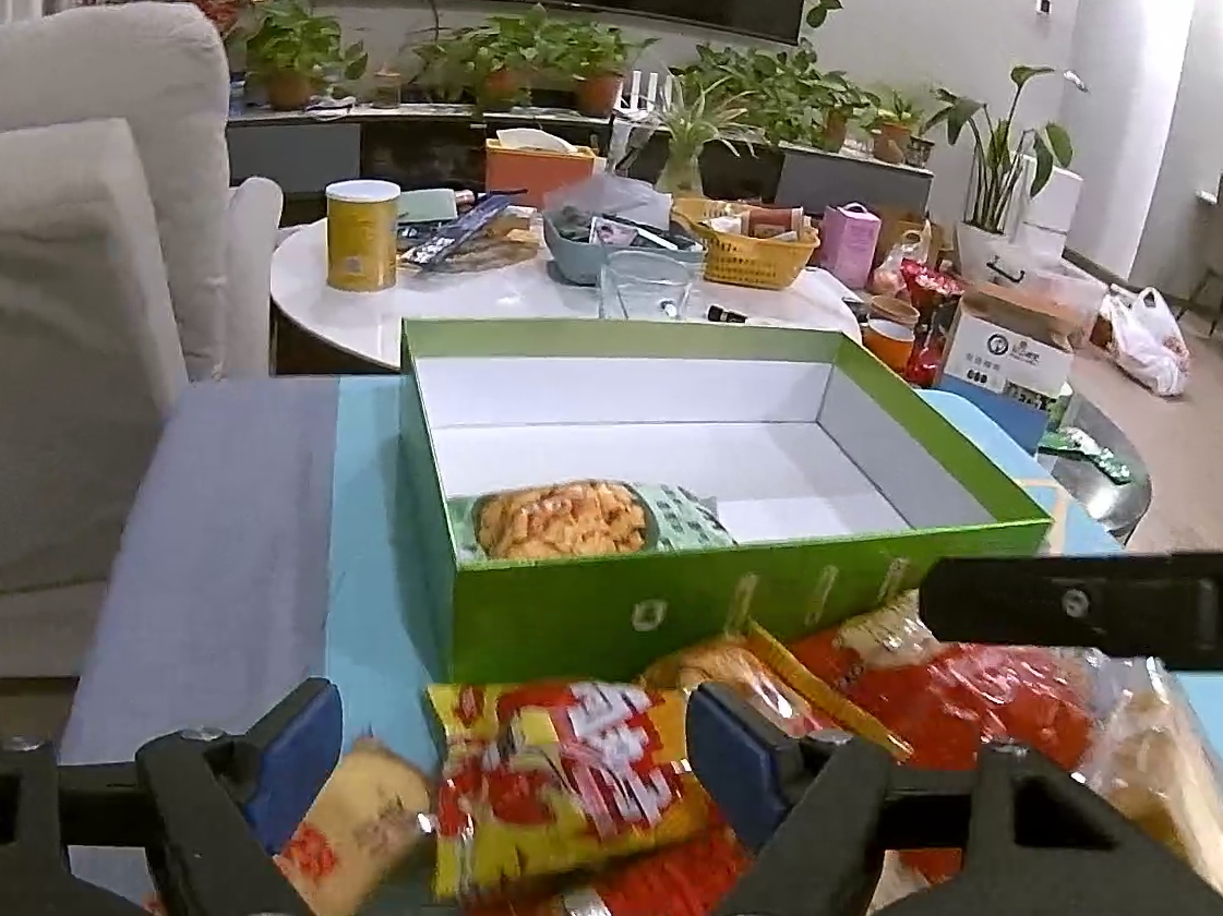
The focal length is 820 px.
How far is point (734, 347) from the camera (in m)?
0.47
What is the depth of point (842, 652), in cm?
29.1
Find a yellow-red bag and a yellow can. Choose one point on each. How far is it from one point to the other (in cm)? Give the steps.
Yellow-red bag: at (564, 778), depth ≈ 22.6 cm
Yellow can: at (360, 234), depth ≈ 86.8 cm
Difference across the image ≈ 42.3 cm
Depth difference = 86.8 − 22.6 = 64.2 cm
Distance = √(difference across the image² + depth difference²) = √(42.3² + 64.2²) = 76.9 cm
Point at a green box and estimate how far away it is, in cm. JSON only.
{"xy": [706, 610], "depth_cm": 29.6}
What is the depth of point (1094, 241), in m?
3.22
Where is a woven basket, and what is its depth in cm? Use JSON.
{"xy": [759, 249], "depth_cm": 98.2}
